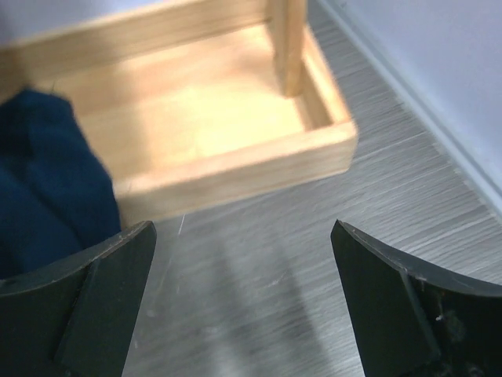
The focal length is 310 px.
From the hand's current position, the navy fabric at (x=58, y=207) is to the left.
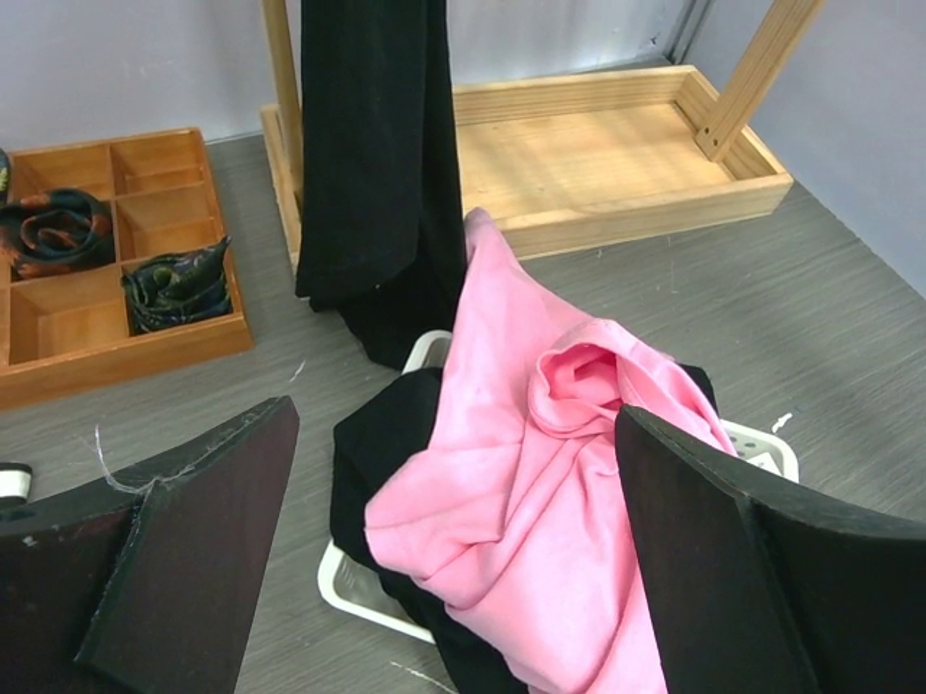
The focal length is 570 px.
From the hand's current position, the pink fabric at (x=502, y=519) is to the right.
